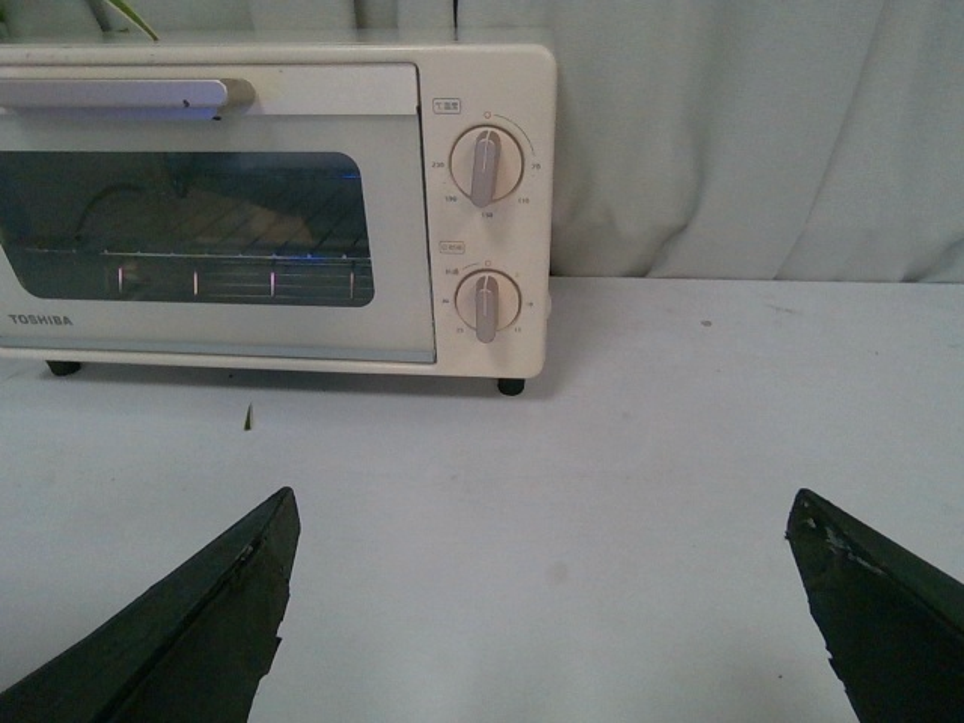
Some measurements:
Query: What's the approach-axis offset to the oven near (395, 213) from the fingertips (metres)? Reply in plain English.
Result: 0.232 metres or so.
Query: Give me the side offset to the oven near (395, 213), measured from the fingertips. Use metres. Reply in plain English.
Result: 0.054 metres to the left, more or less.
